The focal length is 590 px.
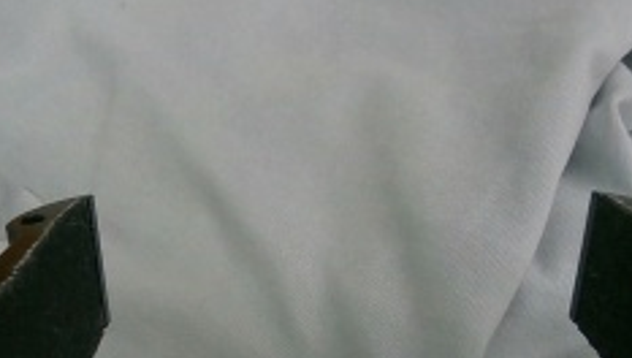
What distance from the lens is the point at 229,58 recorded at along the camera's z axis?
0.710 ft

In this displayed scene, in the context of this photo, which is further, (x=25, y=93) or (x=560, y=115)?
(x=25, y=93)

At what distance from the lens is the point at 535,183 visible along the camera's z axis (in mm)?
157

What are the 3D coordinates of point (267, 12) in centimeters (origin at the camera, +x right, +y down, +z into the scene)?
(-1.9, -6.4, 23.3)

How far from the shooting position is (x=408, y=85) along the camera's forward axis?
200 millimetres

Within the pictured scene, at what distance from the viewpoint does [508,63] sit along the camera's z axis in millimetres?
196

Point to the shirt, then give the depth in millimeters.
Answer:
(278, 134), 190 millimeters

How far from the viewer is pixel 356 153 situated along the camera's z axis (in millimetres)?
182

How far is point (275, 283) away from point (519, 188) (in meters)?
0.068

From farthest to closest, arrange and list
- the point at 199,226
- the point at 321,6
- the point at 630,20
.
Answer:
the point at 321,6, the point at 630,20, the point at 199,226

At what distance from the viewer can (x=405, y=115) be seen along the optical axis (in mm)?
191

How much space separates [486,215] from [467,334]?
1.36 inches

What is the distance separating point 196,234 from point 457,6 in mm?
131

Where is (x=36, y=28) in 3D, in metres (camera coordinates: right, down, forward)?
(-0.109, -0.059, 0.228)

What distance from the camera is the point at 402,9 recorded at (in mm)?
227

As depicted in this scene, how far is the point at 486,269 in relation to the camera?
0.143 m

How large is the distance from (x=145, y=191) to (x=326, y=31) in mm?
93

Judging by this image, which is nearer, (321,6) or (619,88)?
(619,88)
